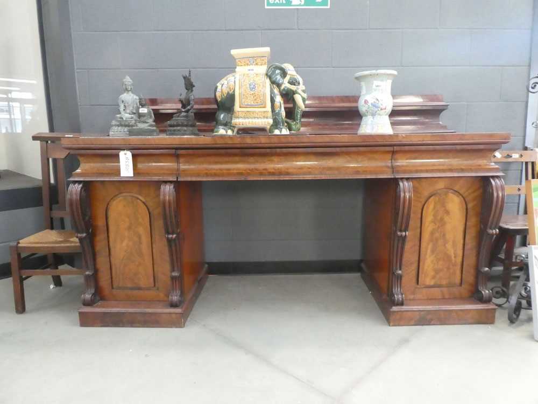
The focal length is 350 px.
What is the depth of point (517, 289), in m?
1.91
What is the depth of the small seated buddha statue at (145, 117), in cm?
195.1
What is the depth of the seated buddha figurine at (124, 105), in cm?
195.3
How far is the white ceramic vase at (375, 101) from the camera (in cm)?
193.5
